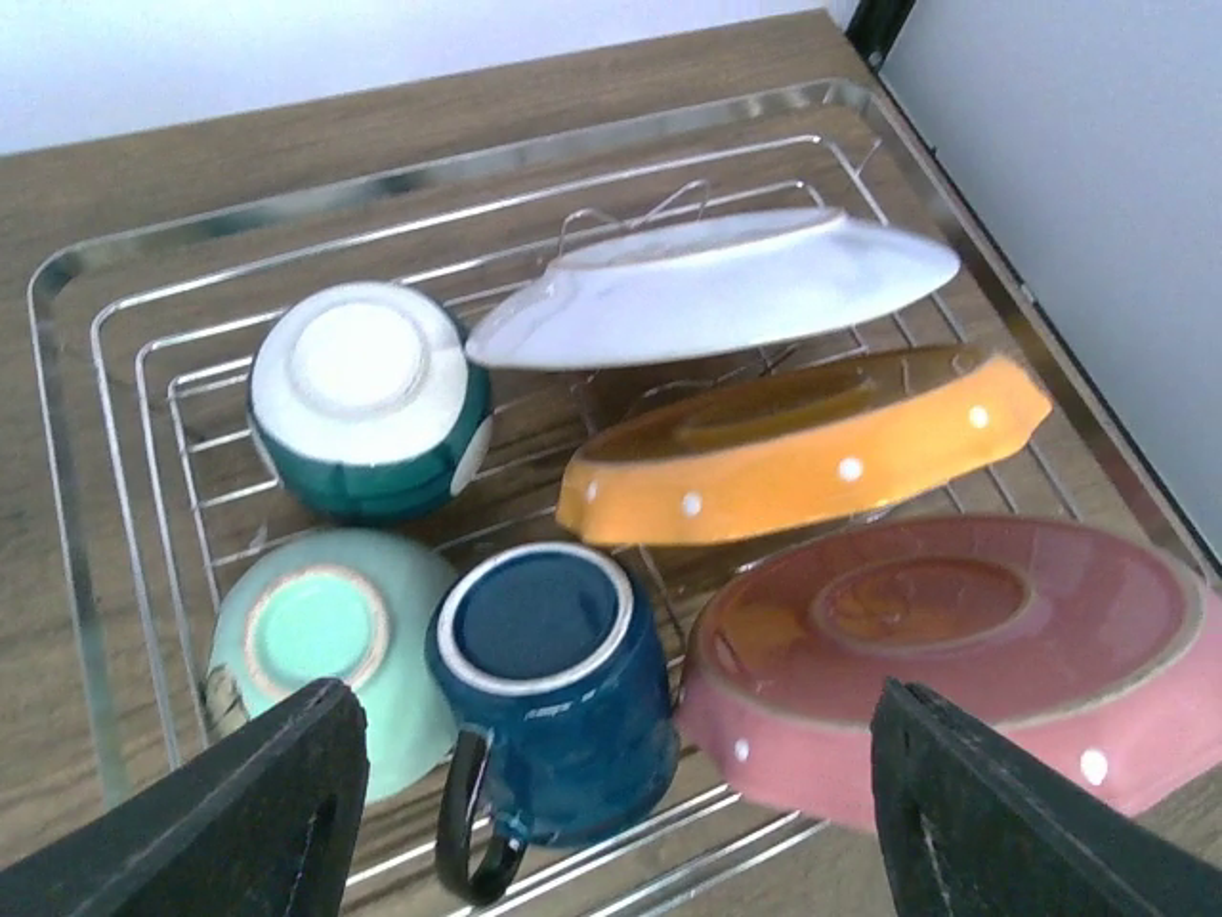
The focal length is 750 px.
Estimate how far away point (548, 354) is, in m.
0.261
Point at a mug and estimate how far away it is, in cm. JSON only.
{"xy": [556, 677], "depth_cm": 24.2}
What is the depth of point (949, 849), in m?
0.076
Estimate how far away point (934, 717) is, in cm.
8.0
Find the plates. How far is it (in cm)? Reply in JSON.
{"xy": [802, 449], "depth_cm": 22.3}
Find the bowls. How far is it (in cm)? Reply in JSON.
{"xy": [365, 402], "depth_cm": 30.9}
